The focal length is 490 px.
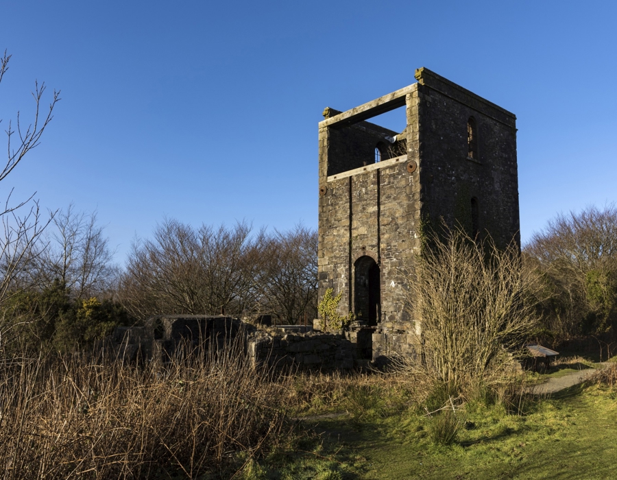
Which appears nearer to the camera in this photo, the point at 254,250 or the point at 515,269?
the point at 515,269

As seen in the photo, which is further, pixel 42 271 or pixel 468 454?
pixel 42 271

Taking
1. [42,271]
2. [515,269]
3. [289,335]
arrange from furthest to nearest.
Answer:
1. [42,271]
2. [289,335]
3. [515,269]

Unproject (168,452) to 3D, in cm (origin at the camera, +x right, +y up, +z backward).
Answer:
(-151, -231, -532)

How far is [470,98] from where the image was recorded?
1553 centimetres

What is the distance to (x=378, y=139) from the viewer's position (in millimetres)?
17734

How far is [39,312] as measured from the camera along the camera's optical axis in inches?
525

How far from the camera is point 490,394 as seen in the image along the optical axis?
806 centimetres

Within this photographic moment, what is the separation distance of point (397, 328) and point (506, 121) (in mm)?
8597

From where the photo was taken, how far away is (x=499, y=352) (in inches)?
361

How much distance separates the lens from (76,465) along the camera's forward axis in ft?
14.1

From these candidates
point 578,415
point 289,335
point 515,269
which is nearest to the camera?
point 578,415

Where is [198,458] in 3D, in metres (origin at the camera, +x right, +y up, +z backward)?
(-1.21, -2.40, -5.38)

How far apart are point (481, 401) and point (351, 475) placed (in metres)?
3.33

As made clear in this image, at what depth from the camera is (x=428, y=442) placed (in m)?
6.50

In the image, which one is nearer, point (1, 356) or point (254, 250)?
point (1, 356)

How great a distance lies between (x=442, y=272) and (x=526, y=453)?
3749 mm

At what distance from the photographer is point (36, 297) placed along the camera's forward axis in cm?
1341

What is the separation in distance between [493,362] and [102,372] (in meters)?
6.72

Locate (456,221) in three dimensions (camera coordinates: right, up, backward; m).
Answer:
(4.31, 0.55, -14.30)

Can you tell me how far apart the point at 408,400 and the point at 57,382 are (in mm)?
5670

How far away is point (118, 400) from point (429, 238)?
32.4 ft

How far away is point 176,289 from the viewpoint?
22.5 meters
